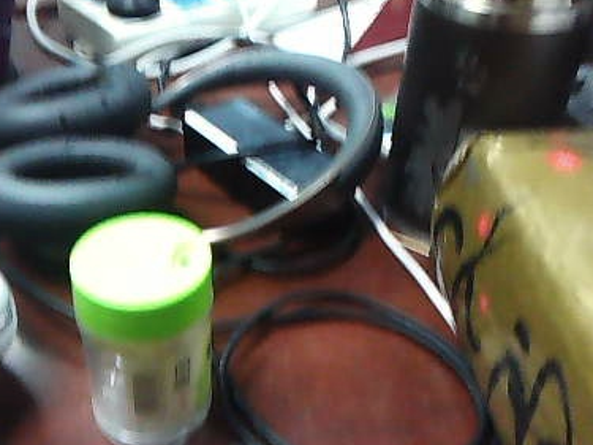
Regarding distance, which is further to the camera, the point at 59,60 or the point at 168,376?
the point at 59,60

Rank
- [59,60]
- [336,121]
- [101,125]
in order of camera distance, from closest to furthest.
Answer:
1. [101,125]
2. [336,121]
3. [59,60]

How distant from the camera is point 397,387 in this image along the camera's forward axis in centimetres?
32.1

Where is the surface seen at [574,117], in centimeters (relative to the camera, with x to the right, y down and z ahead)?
(13.0, -4.9, 34.4)

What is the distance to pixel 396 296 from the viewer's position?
36.8 cm

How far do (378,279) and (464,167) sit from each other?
0.08 metres

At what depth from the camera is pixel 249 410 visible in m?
0.30

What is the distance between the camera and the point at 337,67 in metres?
0.44

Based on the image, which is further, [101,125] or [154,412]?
[101,125]

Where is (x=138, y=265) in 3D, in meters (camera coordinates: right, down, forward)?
(-0.056, 0.015, 0.254)

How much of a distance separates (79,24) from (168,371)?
397mm

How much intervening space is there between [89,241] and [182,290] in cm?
4.5

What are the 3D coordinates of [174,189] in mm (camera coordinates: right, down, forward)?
(-63, -17, 367)

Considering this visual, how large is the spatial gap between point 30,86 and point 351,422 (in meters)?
0.27

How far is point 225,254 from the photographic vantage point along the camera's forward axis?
0.38 meters

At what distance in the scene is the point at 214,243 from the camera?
1.216 feet

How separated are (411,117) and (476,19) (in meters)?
0.07

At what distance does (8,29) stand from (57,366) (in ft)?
0.95

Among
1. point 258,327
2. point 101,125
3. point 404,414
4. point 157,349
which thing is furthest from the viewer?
point 101,125

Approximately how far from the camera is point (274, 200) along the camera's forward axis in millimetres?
391

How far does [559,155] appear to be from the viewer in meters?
0.31

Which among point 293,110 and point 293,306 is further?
point 293,110

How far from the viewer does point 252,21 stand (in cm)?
60.2
